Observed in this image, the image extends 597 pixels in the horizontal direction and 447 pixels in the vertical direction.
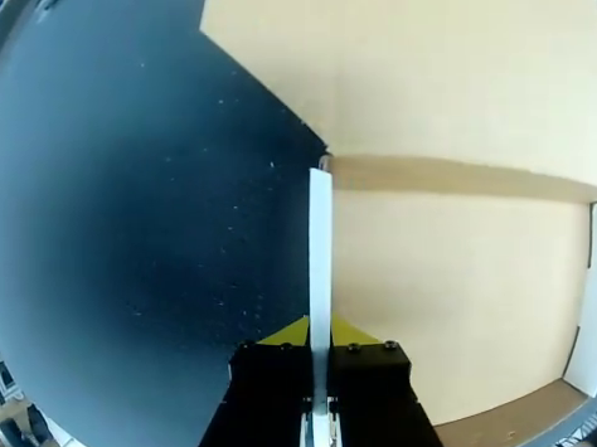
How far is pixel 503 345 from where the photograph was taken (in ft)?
0.334

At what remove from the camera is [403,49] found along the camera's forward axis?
9.8 cm

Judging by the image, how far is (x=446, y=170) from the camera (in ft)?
0.329

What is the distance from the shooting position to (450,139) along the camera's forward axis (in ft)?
0.326

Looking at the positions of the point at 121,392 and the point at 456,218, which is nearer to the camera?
the point at 456,218

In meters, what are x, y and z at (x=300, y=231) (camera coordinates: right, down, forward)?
(0.001, 0.003, 0.112)

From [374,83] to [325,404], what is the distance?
0.130m

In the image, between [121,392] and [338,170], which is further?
[121,392]

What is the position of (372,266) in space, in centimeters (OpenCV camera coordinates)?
(3.0, 1.8, 10.6)

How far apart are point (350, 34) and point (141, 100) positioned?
11.5cm

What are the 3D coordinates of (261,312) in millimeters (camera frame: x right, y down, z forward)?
(-17, 40, 115)

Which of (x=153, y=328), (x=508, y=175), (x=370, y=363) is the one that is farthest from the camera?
(x=153, y=328)

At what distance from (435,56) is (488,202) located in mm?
76

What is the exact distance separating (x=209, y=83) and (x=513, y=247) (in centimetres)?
17.3

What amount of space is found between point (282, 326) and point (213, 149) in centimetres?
8.7

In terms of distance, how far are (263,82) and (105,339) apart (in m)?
0.177

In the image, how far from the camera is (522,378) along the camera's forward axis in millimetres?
102

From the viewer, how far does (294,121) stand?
11.1 cm

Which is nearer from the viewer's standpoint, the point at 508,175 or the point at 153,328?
the point at 508,175

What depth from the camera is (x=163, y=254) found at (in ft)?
0.384

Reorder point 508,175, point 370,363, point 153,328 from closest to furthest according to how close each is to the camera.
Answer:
point 370,363 < point 508,175 < point 153,328

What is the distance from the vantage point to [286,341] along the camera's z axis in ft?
0.268

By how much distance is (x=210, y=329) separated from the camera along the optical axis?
0.382 feet
